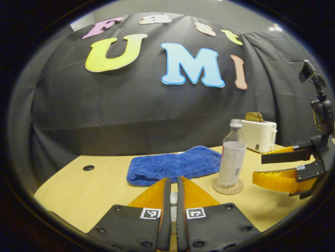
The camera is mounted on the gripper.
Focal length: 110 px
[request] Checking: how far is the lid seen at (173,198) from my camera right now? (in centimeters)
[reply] 8.8 cm.
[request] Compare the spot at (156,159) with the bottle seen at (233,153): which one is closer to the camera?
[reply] The bottle seen at (233,153).
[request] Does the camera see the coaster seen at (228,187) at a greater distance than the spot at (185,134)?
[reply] Nope.
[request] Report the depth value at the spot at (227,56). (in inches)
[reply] 21.6 in.
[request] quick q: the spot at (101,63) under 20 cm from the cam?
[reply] Nope.
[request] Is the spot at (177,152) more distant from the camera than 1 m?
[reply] Nope.
